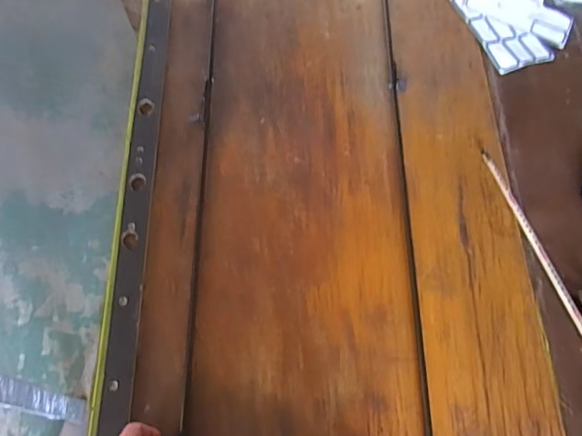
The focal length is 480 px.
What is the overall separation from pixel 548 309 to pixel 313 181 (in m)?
0.409

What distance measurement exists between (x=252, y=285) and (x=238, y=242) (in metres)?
0.074

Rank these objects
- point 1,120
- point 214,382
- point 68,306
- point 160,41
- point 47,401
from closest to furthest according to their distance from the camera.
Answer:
point 214,382
point 160,41
point 47,401
point 68,306
point 1,120

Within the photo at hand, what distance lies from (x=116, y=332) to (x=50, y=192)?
110.3 cm

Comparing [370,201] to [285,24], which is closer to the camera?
[370,201]

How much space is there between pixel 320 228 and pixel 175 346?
28.5 centimetres

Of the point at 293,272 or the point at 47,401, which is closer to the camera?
the point at 293,272

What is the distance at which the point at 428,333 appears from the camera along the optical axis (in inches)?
27.74

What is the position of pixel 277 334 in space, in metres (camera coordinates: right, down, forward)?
(-0.019, 0.171, 0.700)

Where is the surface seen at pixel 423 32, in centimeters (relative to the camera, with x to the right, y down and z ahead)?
(25.3, -35.5, 95.1)

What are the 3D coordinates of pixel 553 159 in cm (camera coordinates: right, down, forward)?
(44.6, -9.8, 83.7)

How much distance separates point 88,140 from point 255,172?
1085 millimetres

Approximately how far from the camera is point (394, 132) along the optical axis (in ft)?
2.786

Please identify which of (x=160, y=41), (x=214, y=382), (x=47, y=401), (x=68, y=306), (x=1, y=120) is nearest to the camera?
(x=214, y=382)

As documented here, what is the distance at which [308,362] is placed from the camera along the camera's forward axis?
26.97 inches

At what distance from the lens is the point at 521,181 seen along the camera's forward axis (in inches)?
32.24

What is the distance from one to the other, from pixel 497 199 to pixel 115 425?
672 mm

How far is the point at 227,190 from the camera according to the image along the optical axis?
0.789 metres

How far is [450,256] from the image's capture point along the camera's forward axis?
756mm

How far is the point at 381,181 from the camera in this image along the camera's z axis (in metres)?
0.807

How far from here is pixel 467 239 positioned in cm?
76.9

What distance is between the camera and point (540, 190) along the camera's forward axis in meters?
0.810

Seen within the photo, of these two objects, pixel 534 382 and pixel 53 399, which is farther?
pixel 53 399
